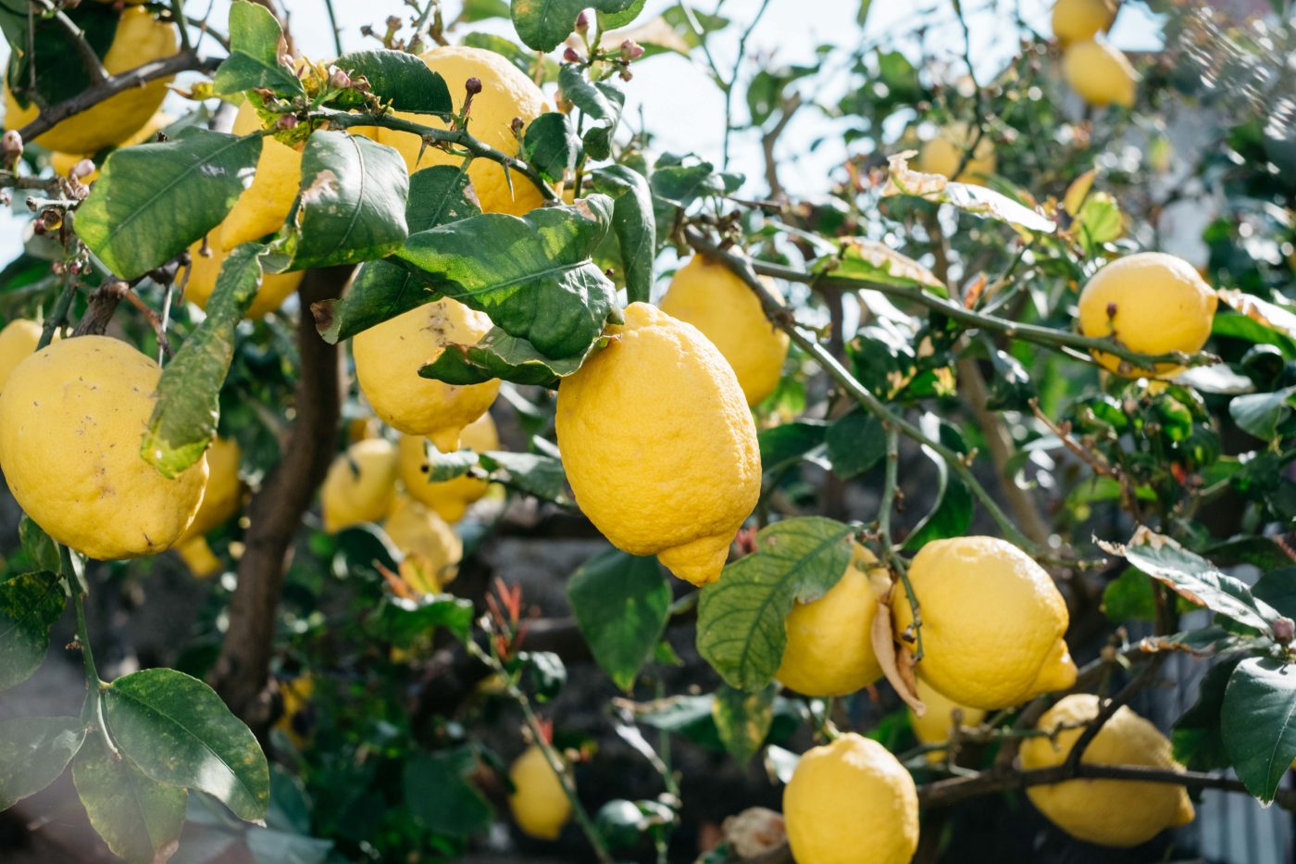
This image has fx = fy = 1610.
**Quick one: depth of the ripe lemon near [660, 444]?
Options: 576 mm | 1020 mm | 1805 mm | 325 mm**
576 mm

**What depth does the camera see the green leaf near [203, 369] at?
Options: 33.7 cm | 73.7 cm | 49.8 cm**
49.8 cm

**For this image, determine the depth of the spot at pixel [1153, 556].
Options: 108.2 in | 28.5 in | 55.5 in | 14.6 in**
28.5 in

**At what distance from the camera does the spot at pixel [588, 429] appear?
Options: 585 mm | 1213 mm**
585 mm

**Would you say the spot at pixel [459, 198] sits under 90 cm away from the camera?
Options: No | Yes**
Yes

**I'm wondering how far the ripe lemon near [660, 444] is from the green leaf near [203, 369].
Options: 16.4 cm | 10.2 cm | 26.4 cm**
16.4 cm

